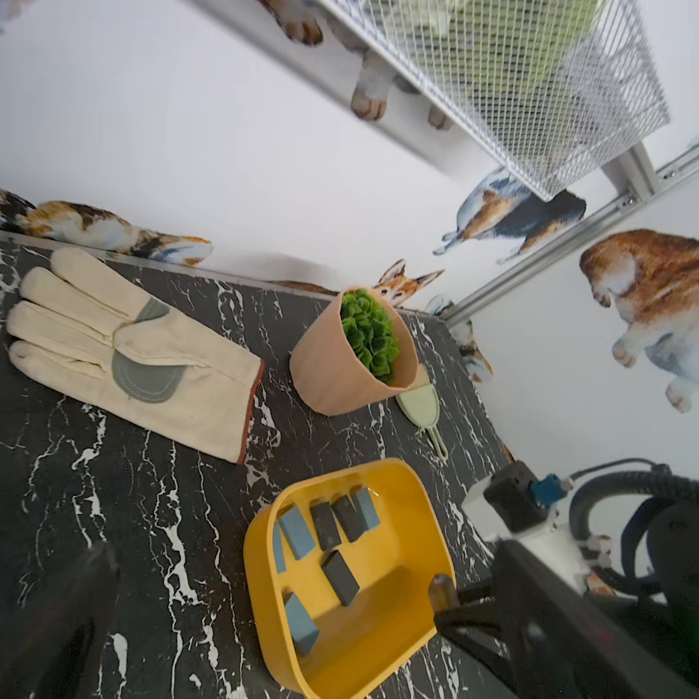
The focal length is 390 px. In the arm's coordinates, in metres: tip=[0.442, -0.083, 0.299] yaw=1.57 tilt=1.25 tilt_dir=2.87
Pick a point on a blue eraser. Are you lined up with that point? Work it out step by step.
Blue eraser: at (304, 629)
Where the gripper would land if it went straight down: (56, 640)
Gap right in the picture ~ 0.203 m
Gap up in the picture ~ 0.013 m
Picture right, in the arm's axes = (cos(yaw), sin(yaw)) = (cos(1.57), sin(1.57)) = (0.001, 1.000)
Picture up, in the arm's axes = (-sin(yaw), cos(yaw)) = (-1.000, 0.001)
Move = gap right * picture right + gap up * picture up = 0.203 * (0.001, 1.000) + 0.013 * (-1.000, 0.001) = (-0.013, 0.203) m
Target = tip + move = (0.442, -0.083) + (-0.013, 0.203) = (0.429, 0.120) m
Distance to move = sqrt((-0.013)**2 + 0.203**2) = 0.203 m
Lined up (within 0.02 m)? 0.203 >= 0.02, so no
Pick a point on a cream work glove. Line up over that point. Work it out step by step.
Cream work glove: at (113, 348)
Where the gripper would land if it went straight down: (56, 640)
Gap right in the picture ~ -0.031 m, ignoring height (the point only appears right of the landing spot because of the viewpoint)
Gap up in the picture ~ 0.213 m
Picture right, in the arm's axes = (cos(yaw), sin(yaw)) = (cos(1.57), sin(1.57)) = (0.001, 1.000)
Picture up, in the arm's axes = (-sin(yaw), cos(yaw)) = (-1.000, 0.001)
Move = gap right * picture right + gap up * picture up = -0.031 * (0.001, 1.000) + 0.213 * (-1.000, 0.001) = (-0.213, -0.031) m
Target = tip + move = (0.442, -0.083) + (-0.213, -0.031) = (0.229, -0.114) m
Distance to move = sqrt((-0.213)**2 + (-0.031)**2) = 0.215 m
Lined up to begin with (within 0.02 m)? 0.215 >= 0.02, so no
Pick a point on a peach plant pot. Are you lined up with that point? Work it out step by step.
Peach plant pot: at (339, 387)
Where the gripper would land if it went straight down: (56, 640)
Gap right in the picture ~ 0.196 m
Gap up in the picture ~ 0.225 m
Picture right, in the arm's axes = (cos(yaw), sin(yaw)) = (cos(1.57), sin(1.57)) = (0.001, 1.000)
Picture up, in the arm's axes = (-sin(yaw), cos(yaw)) = (-1.000, 0.001)
Move = gap right * picture right + gap up * picture up = 0.196 * (0.001, 1.000) + 0.225 * (-1.000, 0.001) = (-0.225, 0.196) m
Target = tip + move = (0.442, -0.083) + (-0.225, 0.196) = (0.217, 0.113) m
Distance to move = sqrt((-0.225)**2 + 0.196**2) = 0.298 m
Lined up (within 0.02 m)? 0.298 >= 0.02, so no
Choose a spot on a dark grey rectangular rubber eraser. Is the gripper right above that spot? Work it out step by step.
Dark grey rectangular rubber eraser: at (335, 569)
Where the gripper would land if it went straight down: (56, 640)
Gap right in the picture ~ 0.241 m
Gap up in the picture ~ 0.064 m
Picture right, in the arm's axes = (cos(yaw), sin(yaw)) = (cos(1.57), sin(1.57)) = (0.001, 1.000)
Picture up, in the arm's axes = (-sin(yaw), cos(yaw)) = (-1.000, 0.001)
Move = gap right * picture right + gap up * picture up = 0.241 * (0.001, 1.000) + 0.064 * (-1.000, 0.001) = (-0.064, 0.241) m
Target = tip + move = (0.442, -0.083) + (-0.064, 0.241) = (0.378, 0.158) m
Distance to move = sqrt((-0.064)**2 + 0.241**2) = 0.249 m
Lined up (within 0.02 m)? 0.249 >= 0.02, so no
